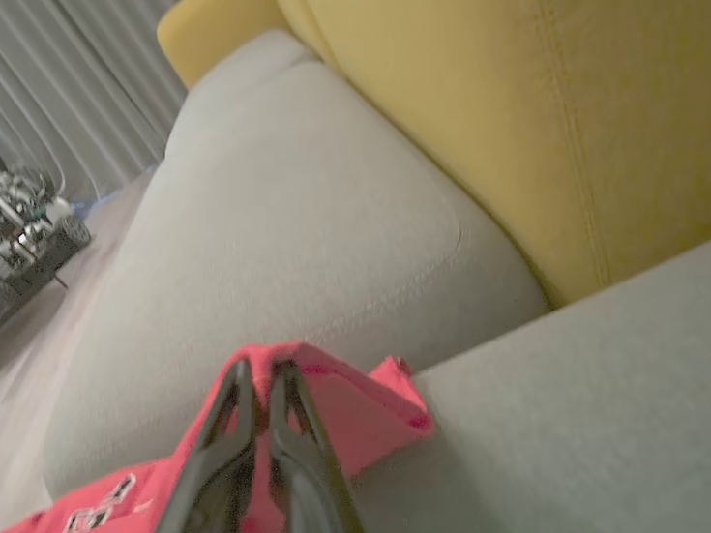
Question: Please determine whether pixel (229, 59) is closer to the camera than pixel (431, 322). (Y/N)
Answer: N.

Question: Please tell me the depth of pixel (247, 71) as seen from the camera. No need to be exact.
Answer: About 5 feet.

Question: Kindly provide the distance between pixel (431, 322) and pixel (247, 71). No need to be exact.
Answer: About 5 feet.

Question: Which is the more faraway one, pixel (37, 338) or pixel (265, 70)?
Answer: Pixel (37, 338).

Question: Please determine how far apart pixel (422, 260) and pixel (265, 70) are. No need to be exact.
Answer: About 4 feet.

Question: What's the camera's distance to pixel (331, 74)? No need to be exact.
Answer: About 3 feet.

